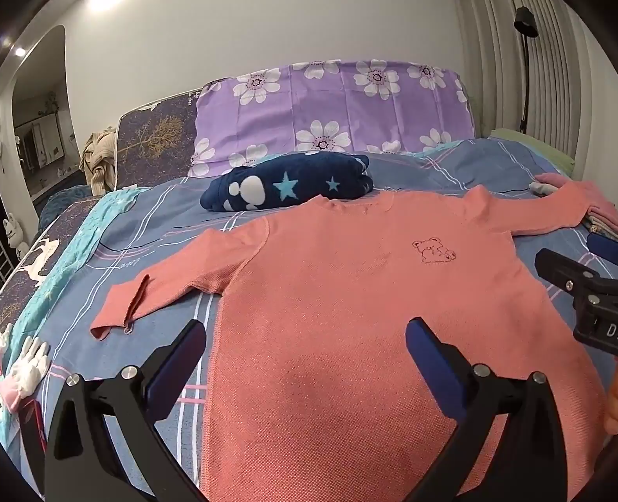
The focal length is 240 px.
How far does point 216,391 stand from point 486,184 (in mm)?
803

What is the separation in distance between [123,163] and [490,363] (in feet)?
4.909

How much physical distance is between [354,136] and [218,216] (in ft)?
2.508

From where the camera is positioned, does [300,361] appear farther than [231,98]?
No

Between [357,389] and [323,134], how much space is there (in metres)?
1.034

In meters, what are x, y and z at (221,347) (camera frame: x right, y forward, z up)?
(-0.081, 0.199, -0.089)

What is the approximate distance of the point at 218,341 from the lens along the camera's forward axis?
0.204 m

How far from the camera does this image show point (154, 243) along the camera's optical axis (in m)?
0.436

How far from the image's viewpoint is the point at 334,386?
16.0 centimetres

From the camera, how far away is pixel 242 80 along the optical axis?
37.43 inches

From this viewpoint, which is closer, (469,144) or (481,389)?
(481,389)

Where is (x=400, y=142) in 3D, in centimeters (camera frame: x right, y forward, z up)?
(42.4, 98.0, 50.5)

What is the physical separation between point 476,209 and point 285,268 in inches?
12.64

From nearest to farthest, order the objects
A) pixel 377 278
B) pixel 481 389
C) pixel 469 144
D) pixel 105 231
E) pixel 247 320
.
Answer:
pixel 481 389
pixel 247 320
pixel 377 278
pixel 105 231
pixel 469 144

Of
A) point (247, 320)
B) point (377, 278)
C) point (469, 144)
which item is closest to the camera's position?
point (247, 320)

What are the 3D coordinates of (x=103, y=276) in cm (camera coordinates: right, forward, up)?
(-43.3, 36.6, -5.4)

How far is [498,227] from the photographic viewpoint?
28.3 cm

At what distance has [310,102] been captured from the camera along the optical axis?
0.959 m

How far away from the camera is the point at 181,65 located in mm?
887

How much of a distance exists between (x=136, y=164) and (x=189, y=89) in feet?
1.610

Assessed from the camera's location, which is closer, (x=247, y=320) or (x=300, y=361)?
(x=300, y=361)

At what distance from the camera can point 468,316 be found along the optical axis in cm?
18.9

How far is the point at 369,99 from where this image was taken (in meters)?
0.963
